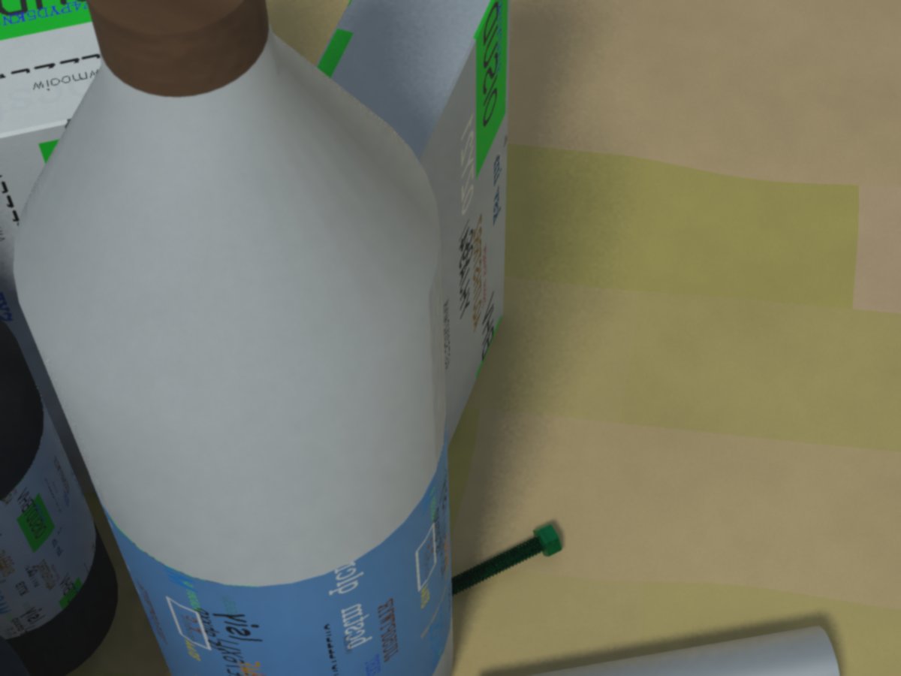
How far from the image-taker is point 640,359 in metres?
0.61

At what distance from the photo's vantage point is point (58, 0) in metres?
0.45

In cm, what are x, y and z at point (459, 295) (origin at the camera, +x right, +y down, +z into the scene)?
(0.3, -1.3, 53.8)

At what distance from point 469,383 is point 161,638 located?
167mm

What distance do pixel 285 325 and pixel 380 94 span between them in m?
0.14

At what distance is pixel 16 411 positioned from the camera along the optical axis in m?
0.45

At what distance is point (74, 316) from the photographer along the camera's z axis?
1.099 feet

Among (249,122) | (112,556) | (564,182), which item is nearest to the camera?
(249,122)

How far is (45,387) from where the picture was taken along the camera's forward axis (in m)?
0.53

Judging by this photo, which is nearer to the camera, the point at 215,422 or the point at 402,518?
the point at 215,422

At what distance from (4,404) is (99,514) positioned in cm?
14.8

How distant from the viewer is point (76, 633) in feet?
1.77

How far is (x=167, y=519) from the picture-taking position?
379mm

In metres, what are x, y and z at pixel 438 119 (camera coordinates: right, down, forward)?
(-0.003, -0.056, 0.445)

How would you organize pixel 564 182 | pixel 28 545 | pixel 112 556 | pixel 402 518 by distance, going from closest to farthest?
pixel 402 518, pixel 28 545, pixel 112 556, pixel 564 182

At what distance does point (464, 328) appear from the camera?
0.56 m

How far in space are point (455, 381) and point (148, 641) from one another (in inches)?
5.12

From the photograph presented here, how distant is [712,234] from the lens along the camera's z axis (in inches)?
25.25

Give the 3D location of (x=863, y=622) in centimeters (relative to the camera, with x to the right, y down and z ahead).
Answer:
(13.3, 9.2, 56.0)

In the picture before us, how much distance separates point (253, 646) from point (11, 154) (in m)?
0.14

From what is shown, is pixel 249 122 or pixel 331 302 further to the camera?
pixel 331 302

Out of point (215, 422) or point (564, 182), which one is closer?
point (215, 422)

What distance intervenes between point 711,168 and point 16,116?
0.30 m
